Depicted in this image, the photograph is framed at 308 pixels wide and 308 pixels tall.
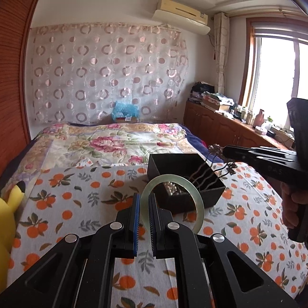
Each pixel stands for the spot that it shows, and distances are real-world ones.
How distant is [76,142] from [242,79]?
214.7cm

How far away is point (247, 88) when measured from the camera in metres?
1.573

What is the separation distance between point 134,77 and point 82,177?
74.41 inches

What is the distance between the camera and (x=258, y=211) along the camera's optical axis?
0.274 metres

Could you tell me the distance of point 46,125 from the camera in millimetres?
1647

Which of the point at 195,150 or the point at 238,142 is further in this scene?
the point at 238,142

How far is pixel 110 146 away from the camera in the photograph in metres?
1.043

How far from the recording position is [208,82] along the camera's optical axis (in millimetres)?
2137

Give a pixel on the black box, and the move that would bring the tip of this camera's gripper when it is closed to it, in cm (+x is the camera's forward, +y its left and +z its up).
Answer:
(182,164), offset (22.8, -8.0, 1.7)

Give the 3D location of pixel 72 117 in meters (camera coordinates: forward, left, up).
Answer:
(1.767, 1.121, 0.524)

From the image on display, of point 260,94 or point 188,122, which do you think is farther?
point 188,122

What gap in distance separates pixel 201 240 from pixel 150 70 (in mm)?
2135

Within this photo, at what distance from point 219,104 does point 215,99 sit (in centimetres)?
7.8

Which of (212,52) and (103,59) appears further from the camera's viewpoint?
(212,52)

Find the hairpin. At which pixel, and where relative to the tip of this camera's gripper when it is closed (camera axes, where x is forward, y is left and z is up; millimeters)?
[206, 175], offset (189, -130, -7)

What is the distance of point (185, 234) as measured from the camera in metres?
0.070

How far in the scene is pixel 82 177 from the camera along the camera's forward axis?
299 millimetres

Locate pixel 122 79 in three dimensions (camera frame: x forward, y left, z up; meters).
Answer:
(1.779, 0.409, 1.033)

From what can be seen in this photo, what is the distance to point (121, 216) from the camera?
0.296 ft
